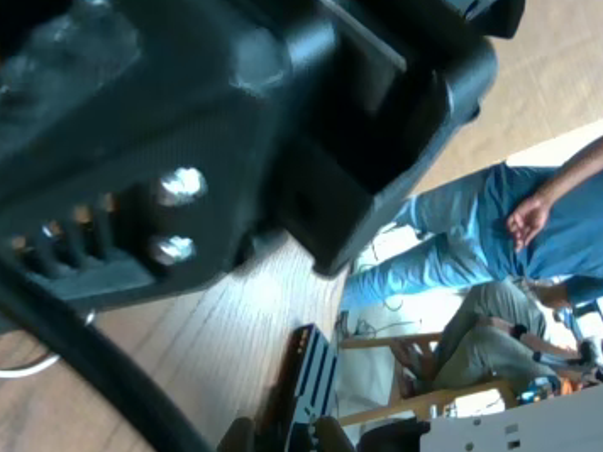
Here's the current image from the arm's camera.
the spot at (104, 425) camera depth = 35.2 cm
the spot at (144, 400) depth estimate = 5.9 cm
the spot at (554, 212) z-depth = 173.6 cm
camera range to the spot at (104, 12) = 6.7 cm
